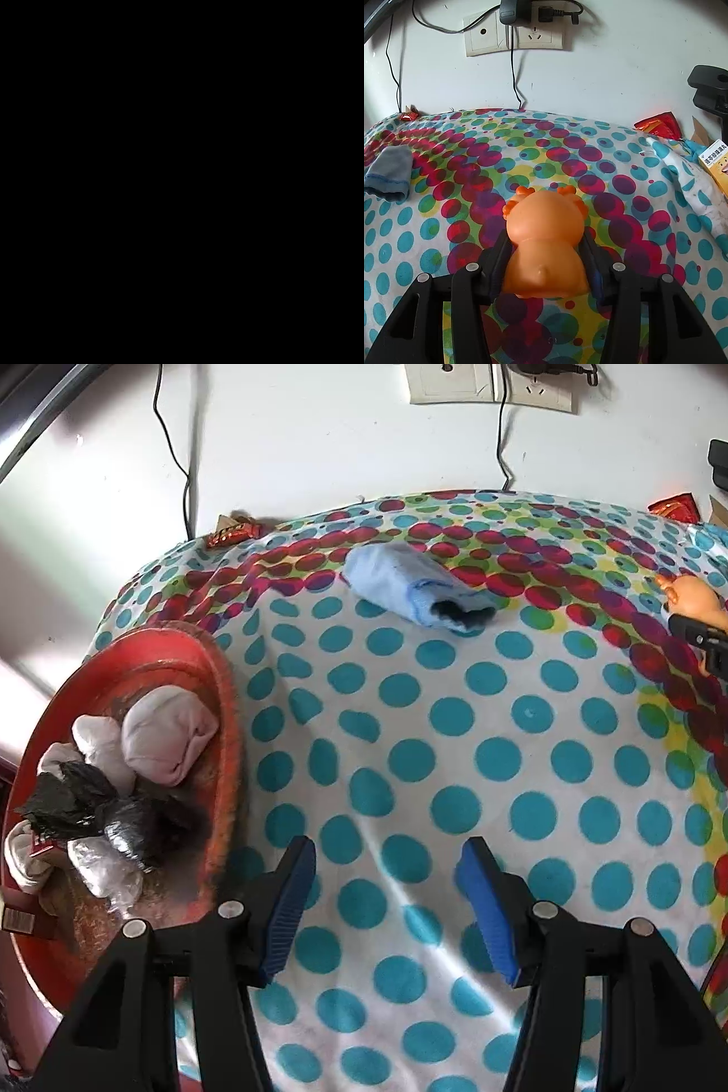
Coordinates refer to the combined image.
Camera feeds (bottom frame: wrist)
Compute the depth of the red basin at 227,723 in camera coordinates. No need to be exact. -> 16 cm
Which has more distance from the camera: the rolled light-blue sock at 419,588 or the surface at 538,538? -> The surface at 538,538
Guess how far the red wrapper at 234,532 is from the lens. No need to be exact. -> 34 cm
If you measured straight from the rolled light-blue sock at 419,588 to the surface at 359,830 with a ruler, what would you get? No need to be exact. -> 13 cm
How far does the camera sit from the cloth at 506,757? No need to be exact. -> 16 cm
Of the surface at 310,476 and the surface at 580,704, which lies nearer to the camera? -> The surface at 580,704
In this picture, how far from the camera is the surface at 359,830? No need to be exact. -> 16 cm
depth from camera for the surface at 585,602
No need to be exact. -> 20 cm
